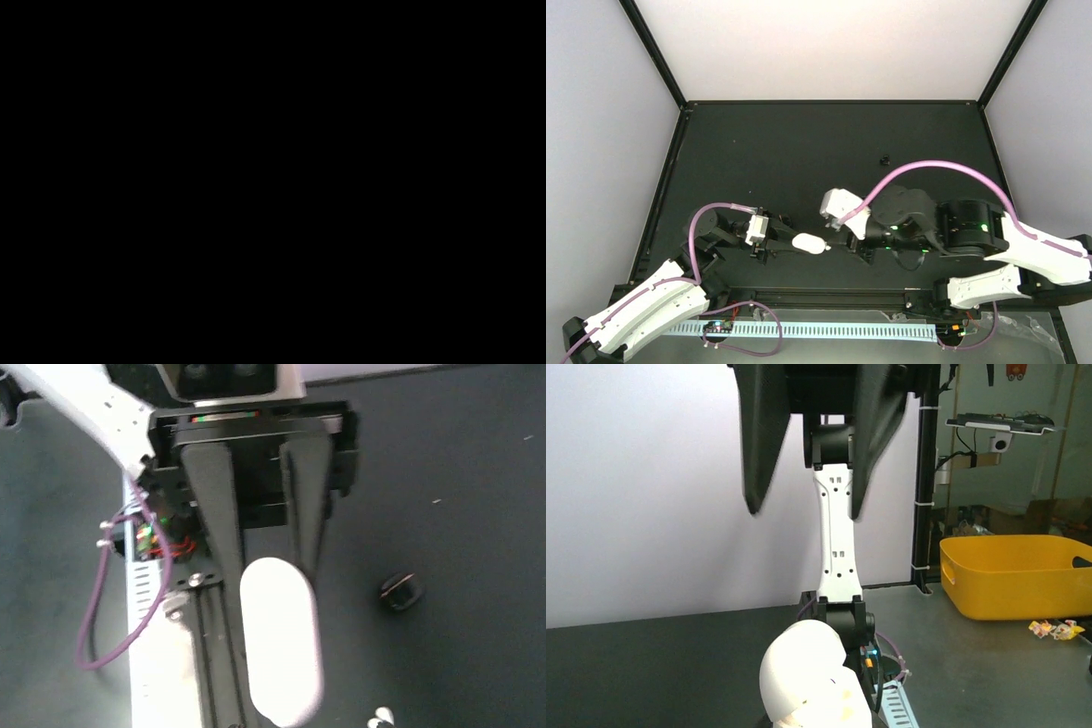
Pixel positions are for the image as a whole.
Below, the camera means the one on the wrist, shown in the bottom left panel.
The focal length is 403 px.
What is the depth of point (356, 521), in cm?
56.5
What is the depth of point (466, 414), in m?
0.690
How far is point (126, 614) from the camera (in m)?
0.475
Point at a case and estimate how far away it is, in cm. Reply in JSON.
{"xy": [280, 639], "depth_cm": 15.9}
